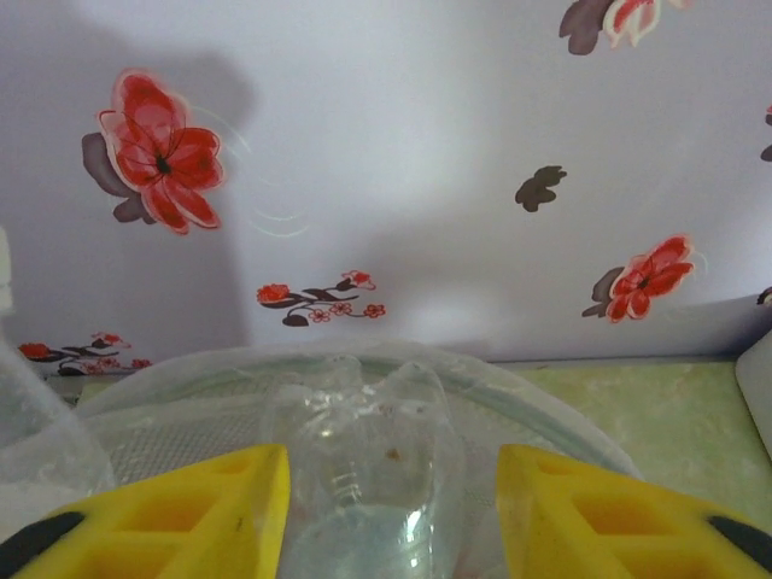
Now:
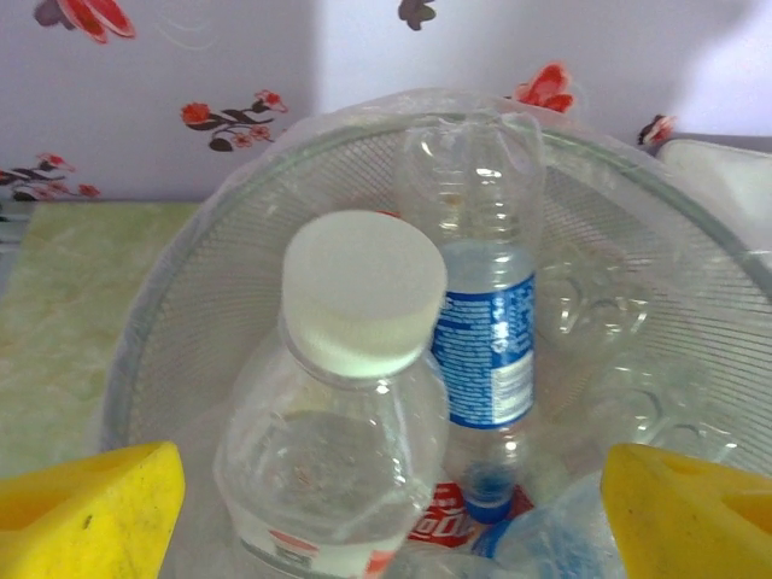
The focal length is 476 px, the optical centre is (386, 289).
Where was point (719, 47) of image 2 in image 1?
out of view
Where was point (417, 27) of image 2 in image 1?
[534, 208]
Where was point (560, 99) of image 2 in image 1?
[678, 267]
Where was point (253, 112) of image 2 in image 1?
[337, 290]
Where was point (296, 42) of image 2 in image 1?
[397, 227]
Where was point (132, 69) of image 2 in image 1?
[210, 256]
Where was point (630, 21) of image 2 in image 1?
[770, 195]
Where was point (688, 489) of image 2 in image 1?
on the gripper
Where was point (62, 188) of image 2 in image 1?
[113, 363]
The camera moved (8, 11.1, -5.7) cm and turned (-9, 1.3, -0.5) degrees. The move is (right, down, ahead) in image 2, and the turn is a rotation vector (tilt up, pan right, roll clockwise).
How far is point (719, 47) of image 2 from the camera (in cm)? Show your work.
Match in image 1: out of view, so can't triangulate
Estimated depth ≈ 45.4 cm
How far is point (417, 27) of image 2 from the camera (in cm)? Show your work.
Match in image 1: (534, 208)
Lens distortion: small
Without the rotation = (534, 208) rotated by (9, -1.3, 0.5) degrees = (529, 130)
Shift in x = 529 - 417 = 112 px
Pixels from centre = 529 - 386 = 143 px
Depth = (focal length * move right - pixels from centre * move ahead) / shift = (476 * 8 - 143 * (-5.7)) / 112 = (3808 - (-815.1)) / 112 = 4623.1 / 112 = 41.3 cm
